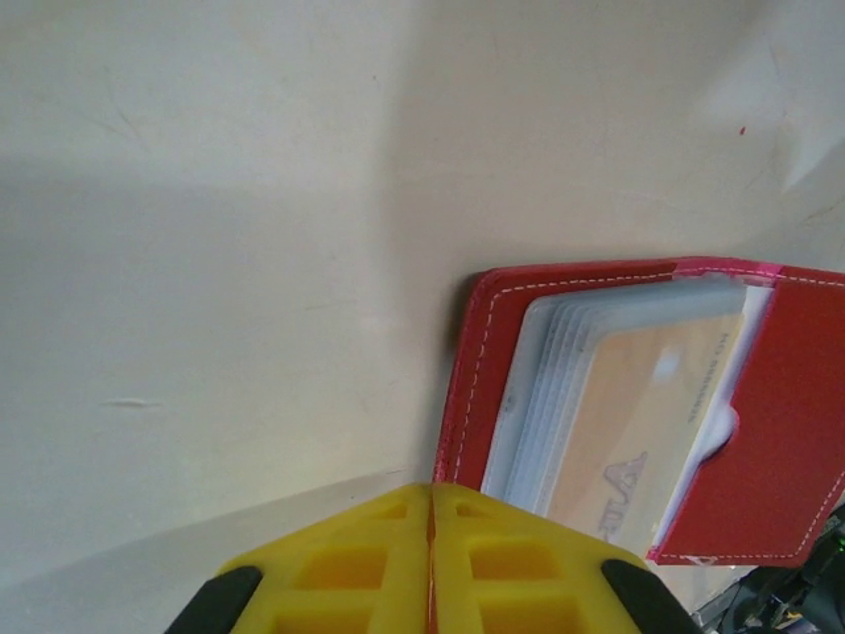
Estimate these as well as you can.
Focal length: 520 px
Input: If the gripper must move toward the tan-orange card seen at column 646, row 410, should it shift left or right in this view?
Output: right
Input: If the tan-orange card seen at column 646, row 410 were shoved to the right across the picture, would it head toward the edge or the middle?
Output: the edge
